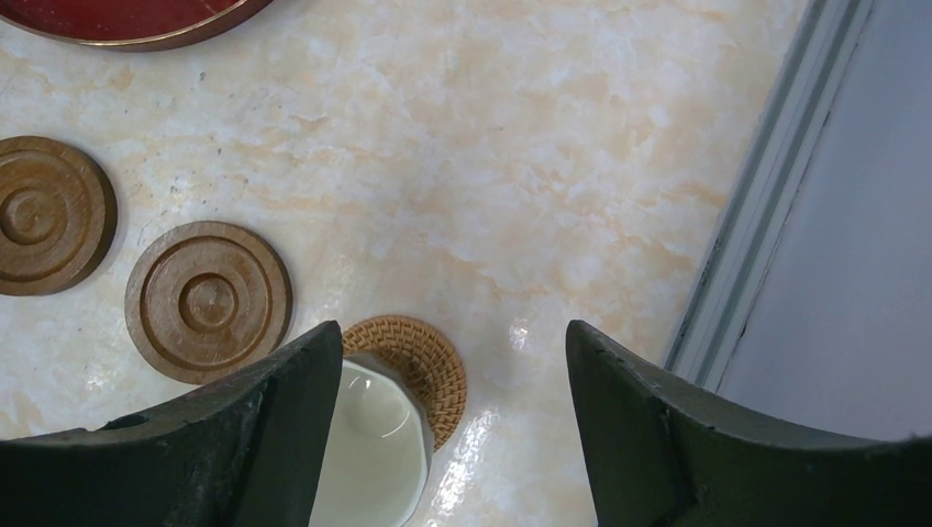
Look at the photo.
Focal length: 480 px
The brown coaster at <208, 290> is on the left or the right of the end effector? left
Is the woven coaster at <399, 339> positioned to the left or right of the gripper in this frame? left
